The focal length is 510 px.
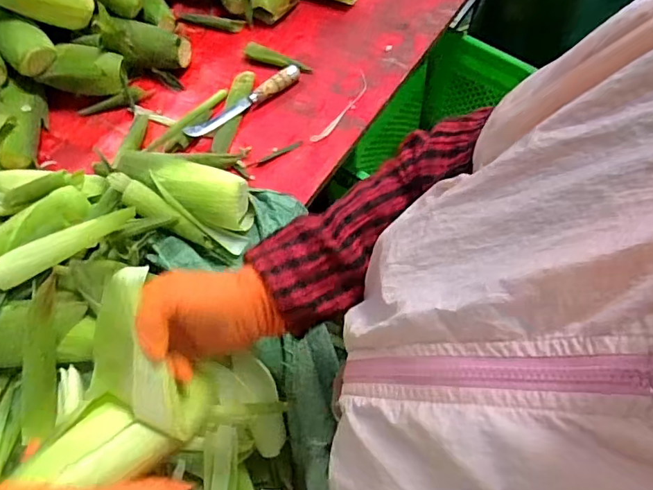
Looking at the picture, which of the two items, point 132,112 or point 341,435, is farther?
point 132,112

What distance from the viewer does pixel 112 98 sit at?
0.79 meters

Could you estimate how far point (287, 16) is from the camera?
0.87 meters

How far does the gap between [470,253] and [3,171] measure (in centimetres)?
68.2

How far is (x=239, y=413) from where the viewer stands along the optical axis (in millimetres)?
683

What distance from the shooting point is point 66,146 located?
764 mm

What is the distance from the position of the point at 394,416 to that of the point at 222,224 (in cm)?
43.4

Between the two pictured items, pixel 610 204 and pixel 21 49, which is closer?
pixel 610 204

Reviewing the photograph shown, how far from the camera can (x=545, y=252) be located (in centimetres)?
23.5

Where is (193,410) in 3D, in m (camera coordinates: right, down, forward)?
(-0.107, 0.133, 0.406)

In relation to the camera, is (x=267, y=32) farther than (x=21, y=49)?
Yes

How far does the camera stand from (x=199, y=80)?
0.82 m

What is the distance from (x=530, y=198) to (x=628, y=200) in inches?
1.70

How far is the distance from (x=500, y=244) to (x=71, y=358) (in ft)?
1.69

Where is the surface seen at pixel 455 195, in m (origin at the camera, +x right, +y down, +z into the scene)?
(0.072, -0.028, 0.289)

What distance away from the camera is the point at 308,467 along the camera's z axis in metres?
0.69

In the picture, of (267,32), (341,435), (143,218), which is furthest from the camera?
(267,32)

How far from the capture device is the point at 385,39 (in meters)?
0.84

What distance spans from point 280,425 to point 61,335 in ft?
1.01

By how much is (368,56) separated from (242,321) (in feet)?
1.87

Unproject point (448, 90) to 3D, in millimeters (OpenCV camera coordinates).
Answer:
(259, -328, 1090)

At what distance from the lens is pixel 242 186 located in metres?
0.66

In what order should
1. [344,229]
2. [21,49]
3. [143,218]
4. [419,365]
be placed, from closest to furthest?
[419,365]
[344,229]
[143,218]
[21,49]
